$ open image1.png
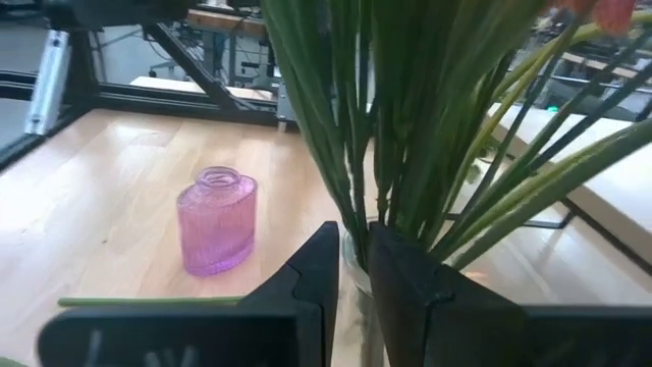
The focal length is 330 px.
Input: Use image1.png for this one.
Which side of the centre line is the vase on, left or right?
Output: Left.
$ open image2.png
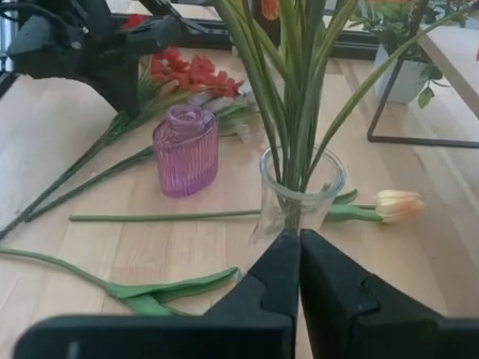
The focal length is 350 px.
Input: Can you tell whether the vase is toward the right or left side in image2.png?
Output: Right.
